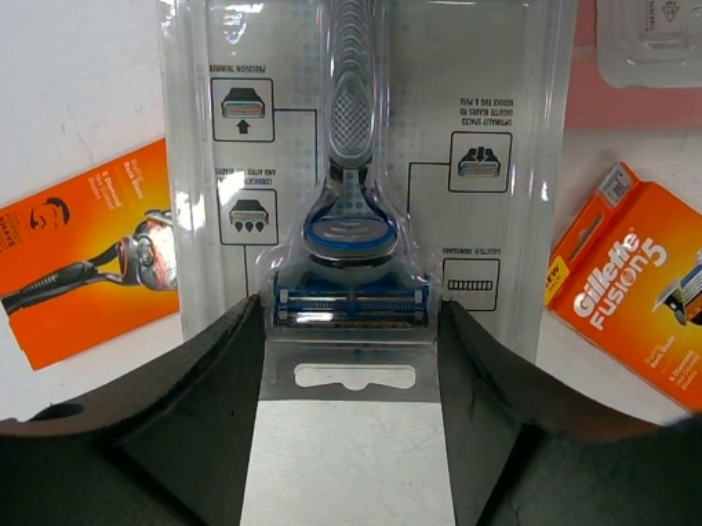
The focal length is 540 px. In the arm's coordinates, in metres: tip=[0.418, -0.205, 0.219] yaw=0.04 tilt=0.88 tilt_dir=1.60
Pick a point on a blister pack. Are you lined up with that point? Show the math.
Blister pack: at (368, 62)
Where the gripper would land if lowered straight down: (355, 309)
Offset right in the image ≈ 0.004 m
Offset up in the image ≈ 0.063 m
Image right, in the arm's axes = (cos(yaw), sin(yaw)) = (cos(0.04), sin(0.04)) = (0.999, 0.040)
Image up, in the arm's axes = (-sin(yaw), cos(yaw)) = (-0.040, 0.999)
Move = offset right * image right + offset up * image up = 0.004 * (0.999, 0.040) + 0.063 * (-0.040, 0.999) = (0.001, 0.063) m
Goal = tip + move = (0.418, -0.205) + (0.001, 0.063) = (0.419, -0.142) m
Distance to move = sqrt(0.001^2 + 0.063^2) = 0.063 m
Lined up (within 0.02 m)? 0.063 >= 0.02, so no
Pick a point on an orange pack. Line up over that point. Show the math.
Orange pack: at (647, 278)
Where the gripper would land if lowered straight down: (355, 309)
Offset right in the image ≈ 0.171 m
Offset up in the image ≈ -0.002 m
Image right, in the arm's axes = (cos(yaw), sin(yaw)) = (cos(0.04), sin(0.04)) = (0.999, 0.040)
Image up, in the arm's axes = (-sin(yaw), cos(yaw)) = (-0.040, 0.999)
Move = offset right * image right + offset up * image up = 0.171 * (0.999, 0.040) + (-0.002) * (-0.040, 0.999) = (0.171, 0.005) m
Goal = tip + move = (0.418, -0.205) + (0.171, 0.005) = (0.589, -0.200) m
Distance to move = sqrt(0.171^2 + 0.005^2) = 0.171 m
Lined up before the move (within 0.02 m)? 0.171 >= 0.02, so no
